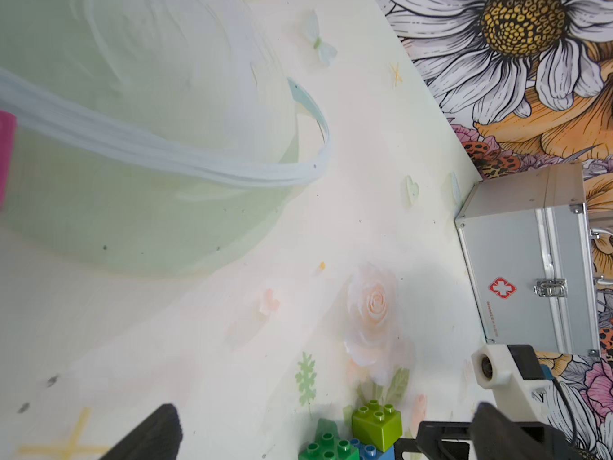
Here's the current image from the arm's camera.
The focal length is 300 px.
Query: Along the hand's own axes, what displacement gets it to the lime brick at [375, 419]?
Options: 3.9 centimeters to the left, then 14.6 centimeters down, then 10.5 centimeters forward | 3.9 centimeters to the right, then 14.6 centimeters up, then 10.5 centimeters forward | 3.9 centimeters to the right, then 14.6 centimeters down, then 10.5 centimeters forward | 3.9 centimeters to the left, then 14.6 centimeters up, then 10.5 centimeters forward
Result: 3.9 centimeters to the right, then 14.6 centimeters down, then 10.5 centimeters forward
